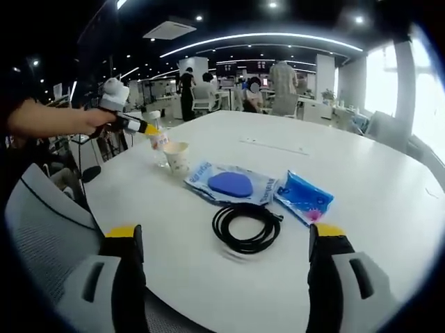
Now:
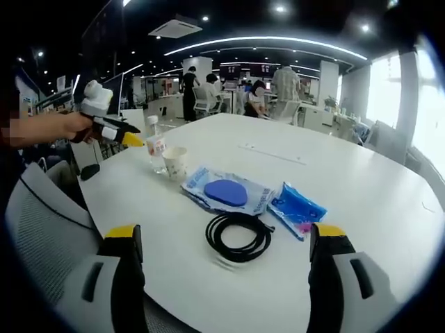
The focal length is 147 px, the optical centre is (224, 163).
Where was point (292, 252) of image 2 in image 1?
[301, 240]
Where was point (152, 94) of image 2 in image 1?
[150, 97]
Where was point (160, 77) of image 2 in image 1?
[157, 79]
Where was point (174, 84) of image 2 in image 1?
[171, 86]
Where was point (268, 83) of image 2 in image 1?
[264, 79]
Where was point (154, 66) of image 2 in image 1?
[150, 69]
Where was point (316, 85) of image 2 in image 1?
[313, 79]
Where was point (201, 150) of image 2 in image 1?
[202, 146]
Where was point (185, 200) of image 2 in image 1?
[189, 194]
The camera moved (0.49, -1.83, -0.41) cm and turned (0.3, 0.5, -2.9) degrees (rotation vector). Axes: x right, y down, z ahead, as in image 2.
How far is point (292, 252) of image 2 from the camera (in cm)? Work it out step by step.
In image 1: (301, 240)
Lens distortion: too large to triangulate
Depth ~ 21.5 cm
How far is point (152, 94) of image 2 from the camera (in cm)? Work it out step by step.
In image 1: (150, 97)
Lens distortion: too large to triangulate
Depth ~ 482.8 cm
